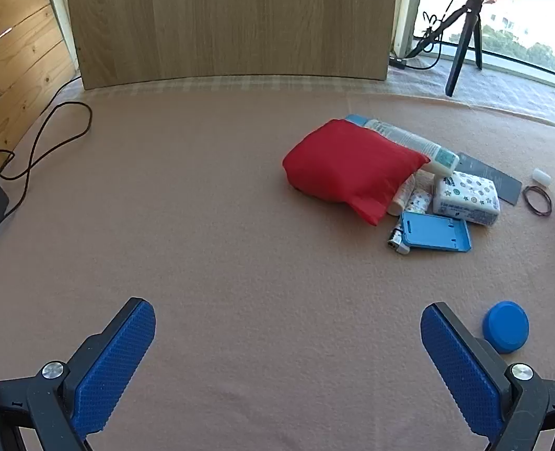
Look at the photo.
Q1. What distance separates the surface at (393, 81) from the camera?
A1. 472 mm

Q2. I'd like the distance from the camera to the surface at (153, 88).
A2. 474 mm

Q3. distance camera the surface at (142, 339)
A3. 100 mm

Q4. How far back is the surface at (216, 187) relative to the surface at (447, 300), as seen by the camera?
A4. 83 mm

Q5. farther from camera: the surface at (443, 257) or the surface at (325, 355)?
A5. the surface at (443, 257)

Q6. distance the surface at (393, 81) and the surface at (216, 187)
A6. 349 mm

